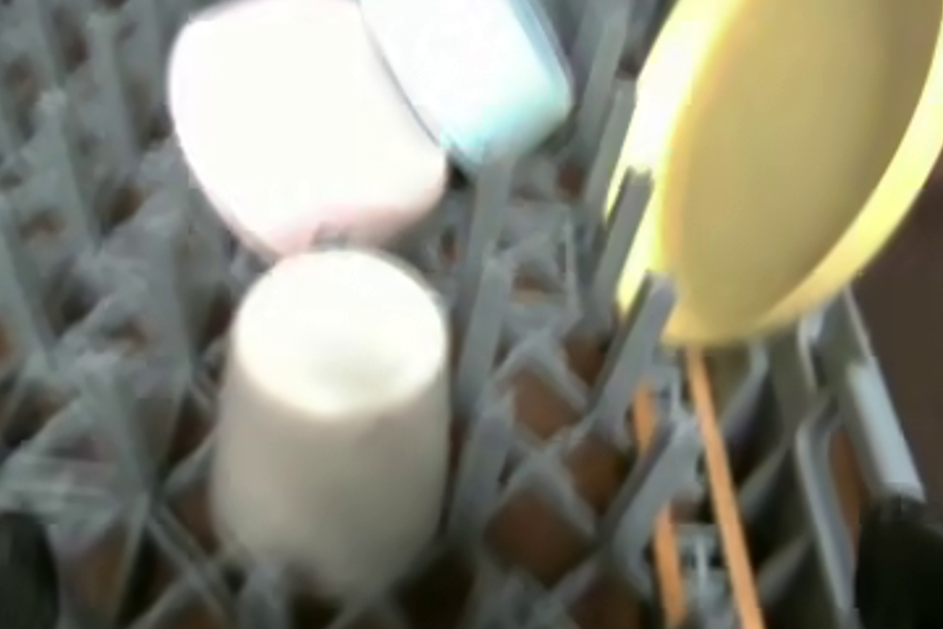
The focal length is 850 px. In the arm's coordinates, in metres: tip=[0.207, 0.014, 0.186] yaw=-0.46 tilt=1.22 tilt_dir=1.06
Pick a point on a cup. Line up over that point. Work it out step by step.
Cup: pixel (336, 399)
Going straight down, the gripper lands: below the image
Error right in the image ≈ -0.014 m
Error up in the image ≈ 0.077 m
Image right, in the arm's axes = (cos(yaw), sin(yaw)) = (cos(-0.46), sin(-0.46)) = (0.896, -0.444)
Image up, in the arm's axes = (-sin(yaw), cos(yaw)) = (0.444, 0.896)
Move = error right × image right + error up × image up = -0.014 × (0.896, -0.444) + 0.077 × (0.444, 0.896) = (0.022, 0.075) m
Target = tip + move = (0.207, 0.014) + (0.022, 0.075) = (0.229, 0.089) m
Distance to move = √(0.022² + 0.075²) = 0.078 m
Lined up before moving (within 0.02 m)? 0.078 ≥ 0.02, so no
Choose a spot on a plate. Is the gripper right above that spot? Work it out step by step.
Plate: pixel (808, 82)
Going straight down, the gripper lands: below the image
Error right in the image ≈ 0.143 m
Error up in the image ≈ 0.217 m
Image right, in the arm's axes = (cos(yaw), sin(yaw)) = (cos(-0.46), sin(-0.46)) = (0.896, -0.444)
Image up, in the arm's axes = (-sin(yaw), cos(yaw)) = (0.444, 0.896)
Move = error right × image right + error up × image up = 0.143 × (0.896, -0.444) + 0.217 × (0.444, 0.896) = (0.224, 0.131) m
Target = tip + move = (0.207, 0.014) + (0.224, 0.131) = (0.431, 0.145) m
Distance to move = √(0.224² + 0.131²) = 0.259 m
Lined up (within 0.02 m)? 0.259 ≥ 0.02, so no
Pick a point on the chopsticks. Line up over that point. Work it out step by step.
Chopsticks: pixel (724, 504)
Going straight down, the gripper lands: below the image
Error right in the image ≈ 0.125 m
Error up in the image ≈ 0.101 m
Image right, in the arm's axes = (cos(yaw), sin(yaw)) = (cos(-0.46), sin(-0.46)) = (0.896, -0.444)
Image up, in the arm's axes = (-sin(yaw), cos(yaw)) = (0.444, 0.896)
Move = error right × image right + error up × image up = 0.125 × (0.896, -0.444) + 0.101 × (0.444, 0.896) = (0.157, 0.035) m
Target = tip + move = (0.207, 0.014) + (0.157, 0.035) = (0.364, 0.049) m
Distance to move = √(0.157² + 0.035²) = 0.161 m
Lined up before moving (within 0.02 m)? 0.161 ≥ 0.02, so no
